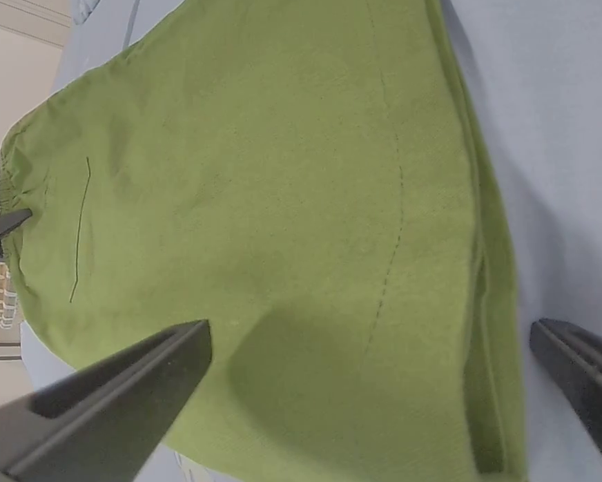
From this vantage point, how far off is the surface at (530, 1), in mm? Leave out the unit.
70

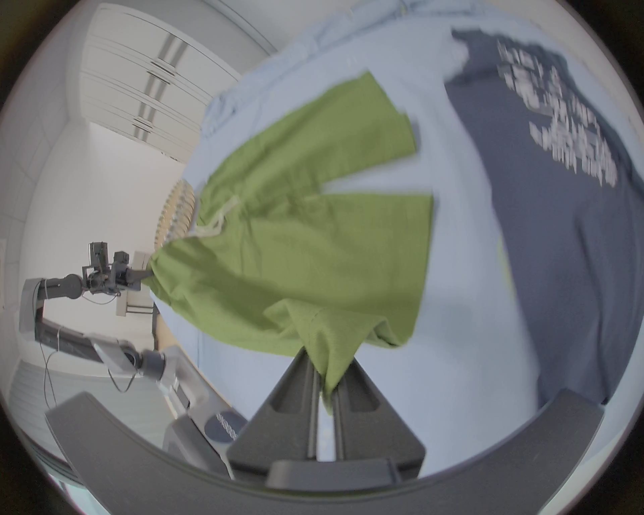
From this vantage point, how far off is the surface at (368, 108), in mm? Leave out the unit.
186

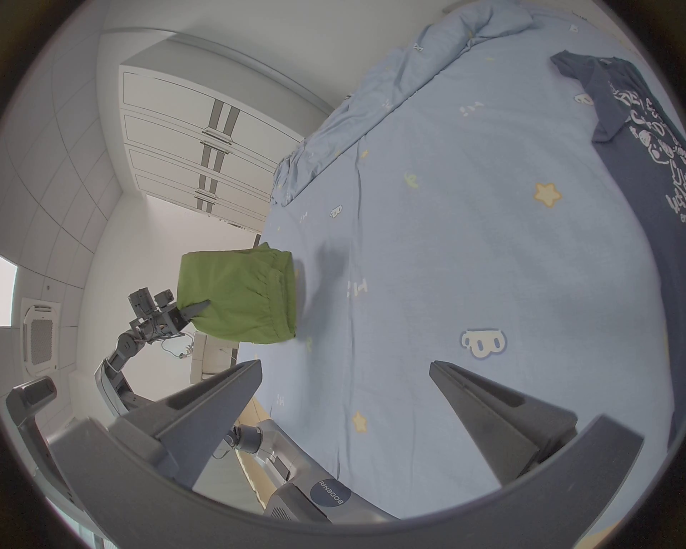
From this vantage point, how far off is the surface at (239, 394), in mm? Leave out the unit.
68

